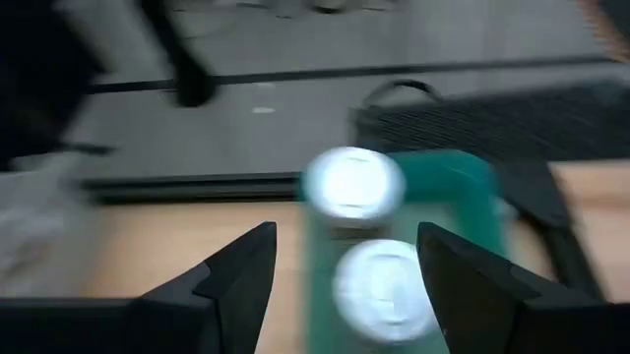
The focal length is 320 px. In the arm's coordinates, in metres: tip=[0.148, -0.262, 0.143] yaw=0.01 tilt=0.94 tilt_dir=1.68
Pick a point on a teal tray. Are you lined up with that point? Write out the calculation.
Teal tray: at (449, 177)
Spot straight below the gripper: (354, 273)
Error right in the picture ≈ 0.075 m
Error up in the picture ≈ 0.089 m
Picture right, in the arm's axes = (cos(yaw), sin(yaw)) = (cos(0.01), sin(0.01)) = (1.000, 0.010)
Picture up, in the arm's axes = (-sin(yaw), cos(yaw)) = (-0.010, 1.000)
Move = error right × picture right + error up × picture up = 0.075 × (1.000, 0.010) + 0.089 × (-0.010, 1.000) = (0.074, 0.090) m
Target = tip + move = (0.148, -0.262) + (0.074, 0.090) = (0.222, -0.172) m
Length of the move = √(0.074² + 0.090²) = 0.117 m
Lined up (within 0.02 m)? 0.117 ≥ 0.02, so no
